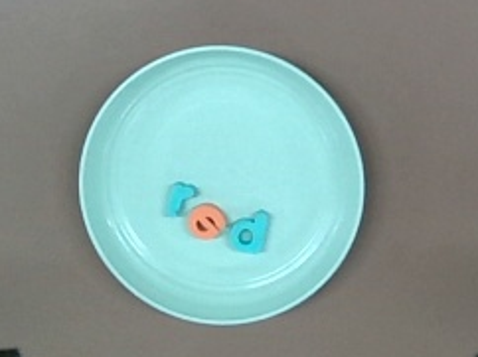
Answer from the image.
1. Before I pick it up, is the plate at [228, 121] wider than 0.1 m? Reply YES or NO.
YES
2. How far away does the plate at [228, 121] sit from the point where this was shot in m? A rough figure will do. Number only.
0.55
